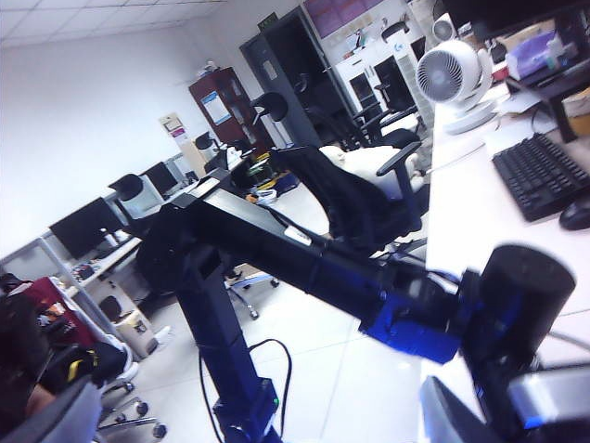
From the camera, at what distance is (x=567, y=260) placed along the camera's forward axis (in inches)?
26.27

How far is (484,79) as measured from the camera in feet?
4.661

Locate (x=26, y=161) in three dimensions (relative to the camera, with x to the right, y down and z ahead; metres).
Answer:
(-1.997, -0.449, 3.171)

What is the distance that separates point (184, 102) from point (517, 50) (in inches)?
170.62

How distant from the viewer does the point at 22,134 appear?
3.216 metres

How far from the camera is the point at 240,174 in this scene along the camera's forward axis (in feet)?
15.145

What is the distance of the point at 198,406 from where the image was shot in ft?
7.443

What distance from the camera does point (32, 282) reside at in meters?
2.294

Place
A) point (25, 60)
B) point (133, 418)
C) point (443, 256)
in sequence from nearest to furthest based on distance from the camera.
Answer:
point (443, 256) < point (133, 418) < point (25, 60)

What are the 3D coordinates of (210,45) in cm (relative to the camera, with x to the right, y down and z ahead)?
(-114.4, -236.5, 571.6)

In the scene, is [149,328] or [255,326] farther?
[149,328]

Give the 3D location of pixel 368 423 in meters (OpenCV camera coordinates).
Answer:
(0.263, 0.720, 1.510)

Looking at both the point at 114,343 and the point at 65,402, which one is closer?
the point at 65,402

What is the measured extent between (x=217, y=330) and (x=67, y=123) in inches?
145.02

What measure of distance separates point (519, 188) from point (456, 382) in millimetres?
496

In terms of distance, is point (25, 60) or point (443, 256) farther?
point (25, 60)

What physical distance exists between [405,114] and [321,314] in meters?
1.982

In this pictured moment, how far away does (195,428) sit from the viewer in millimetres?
2106

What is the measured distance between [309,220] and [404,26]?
1.744m

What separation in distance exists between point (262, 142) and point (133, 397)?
3.328 m

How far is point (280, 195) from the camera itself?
4798 millimetres

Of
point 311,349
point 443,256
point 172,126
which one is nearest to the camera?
point 443,256

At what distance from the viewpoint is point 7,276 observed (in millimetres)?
2657
